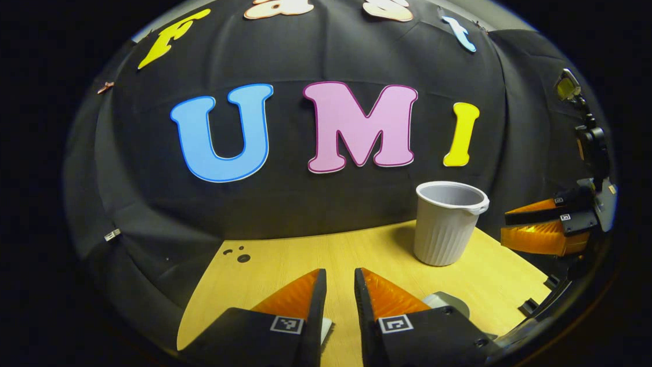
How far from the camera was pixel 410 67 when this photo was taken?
1.095 feet

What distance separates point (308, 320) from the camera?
0.064 meters

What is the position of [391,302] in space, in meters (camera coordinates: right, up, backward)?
(0.035, -0.075, -0.078)

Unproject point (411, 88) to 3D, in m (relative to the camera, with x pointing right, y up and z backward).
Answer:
(0.205, 0.264, -0.363)

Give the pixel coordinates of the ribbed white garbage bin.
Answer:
[446,223]

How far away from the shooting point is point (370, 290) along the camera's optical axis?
0.094m

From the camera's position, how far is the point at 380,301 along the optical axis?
0.265 ft

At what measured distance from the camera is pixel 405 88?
36.3cm

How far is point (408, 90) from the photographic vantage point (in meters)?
0.365

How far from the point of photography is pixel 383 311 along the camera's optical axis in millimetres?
70

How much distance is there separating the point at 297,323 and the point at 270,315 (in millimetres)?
14

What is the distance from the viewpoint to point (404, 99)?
37.4 centimetres
